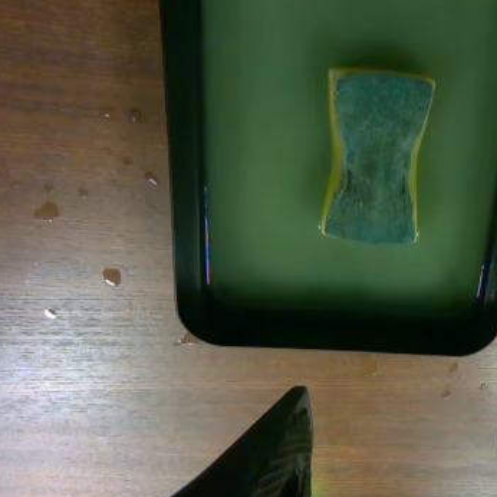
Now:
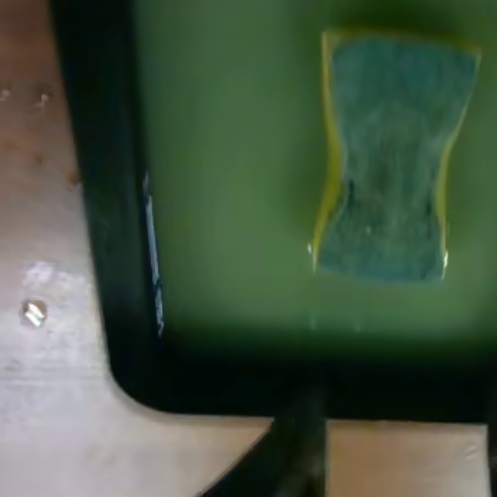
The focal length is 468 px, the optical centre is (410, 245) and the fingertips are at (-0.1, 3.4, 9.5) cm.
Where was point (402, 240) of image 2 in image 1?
[385, 212]
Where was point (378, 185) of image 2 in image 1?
[367, 173]
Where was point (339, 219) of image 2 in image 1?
[341, 197]
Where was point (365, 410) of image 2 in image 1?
[365, 346]
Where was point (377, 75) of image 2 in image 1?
[366, 97]
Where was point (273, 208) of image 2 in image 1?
[293, 195]
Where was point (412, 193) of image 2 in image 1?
[391, 178]
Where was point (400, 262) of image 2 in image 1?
[383, 228]
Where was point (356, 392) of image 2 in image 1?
[356, 334]
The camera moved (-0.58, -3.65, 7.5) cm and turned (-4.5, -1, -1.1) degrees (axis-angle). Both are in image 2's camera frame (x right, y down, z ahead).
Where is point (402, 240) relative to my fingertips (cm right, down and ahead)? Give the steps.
In image 1: (385, 212)
Lens distortion: small
Without the rotation = (385, 212) rotated by (4.5, 1, 1.1) degrees = (394, 174)
Disparity in y = 174 - 240 = -66 px
Pixels from centre = 174 - 245 = -71 px
Depth = (focal length * move down - pixels from centre * move ahead) / disparity = (468 * (-3.65) - (-71) * 7.5) / (-66) = (-1708.2 - (-532.5)) / (-66) = -1175.7 / (-66) = 17.8 cm
Right of the camera = (x - centre x) * depth / focal length = (402 - 410) * 17.8 / 468 = -0.3 cm
Down from the camera = (y - centre y) * depth / focal length = (240 - 245) * 17.8 / 468 = -0.2 cm
Offset = (right, down, depth) - fingertips = (-0.3, -0.2, 17.8) - (-0.1, 3.4, 9.5) = (-0.2, -3.6, 8.3) cm
Is that point where the fingertips would close? no
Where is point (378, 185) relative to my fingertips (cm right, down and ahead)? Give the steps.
In image 1: (367, 173)
Lens distortion: small
Without the rotation = (367, 173) rotated by (4.5, 1, 1.1) degrees = (376, 134)
Disparity in y = 134 - 185 = -51 px
Pixels from centre = 134 - 245 = -111 px
Depth = (focal length * move down - pixels from centre * move ahead) / disparity = (468 * (-3.65) - (-111) * 7.5) / (-51) = (-1708.2 - (-832.5)) / (-51) = -875.7 / (-51) = 17.2 cm
Right of the camera = (x - centre x) * depth / focal length = (378 - 410) * 17.2 / 468 = -1.2 cm
Down from the camera = (y - centre y) * depth / focal length = (185 - 245) * 17.2 / 468 = -2.2 cm
Offset = (right, down, depth) - fingertips = (-1.2, -2.2, 17.2) - (-0.1, 3.4, 9.5) = (-1.1, -5.6, 7.7) cm
Is that point where the fingertips would close? no
